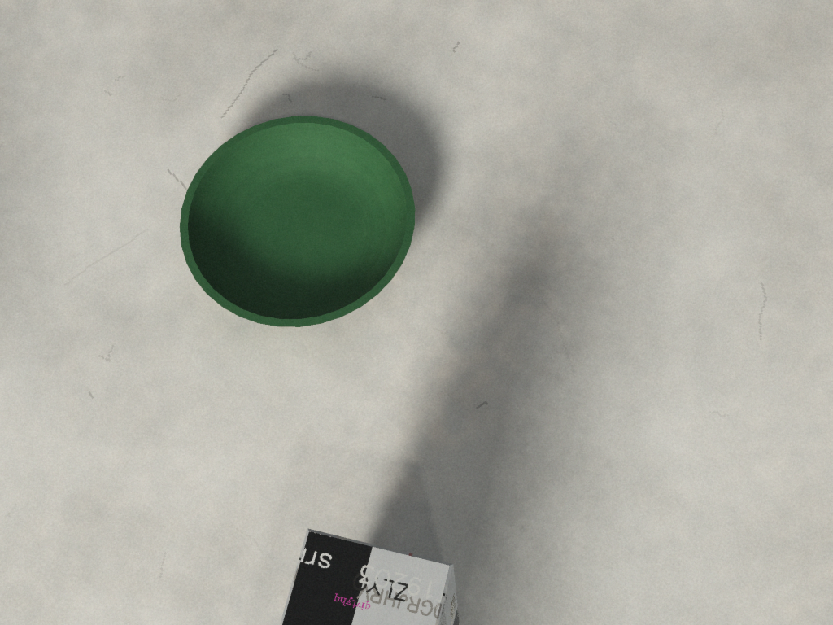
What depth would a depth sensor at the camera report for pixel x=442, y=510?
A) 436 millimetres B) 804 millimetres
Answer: A)
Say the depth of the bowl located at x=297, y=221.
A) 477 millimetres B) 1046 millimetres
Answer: A)
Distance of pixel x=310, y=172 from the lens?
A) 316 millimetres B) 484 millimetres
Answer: B)
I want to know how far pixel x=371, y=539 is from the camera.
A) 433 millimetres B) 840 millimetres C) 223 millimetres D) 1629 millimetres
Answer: A)
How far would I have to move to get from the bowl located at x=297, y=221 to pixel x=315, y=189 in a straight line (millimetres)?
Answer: 15 millimetres
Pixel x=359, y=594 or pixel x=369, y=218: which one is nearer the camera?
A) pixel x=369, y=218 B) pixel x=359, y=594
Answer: B)
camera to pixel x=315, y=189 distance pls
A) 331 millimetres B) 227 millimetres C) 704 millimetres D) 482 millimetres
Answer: D)
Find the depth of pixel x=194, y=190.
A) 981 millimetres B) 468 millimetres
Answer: B)
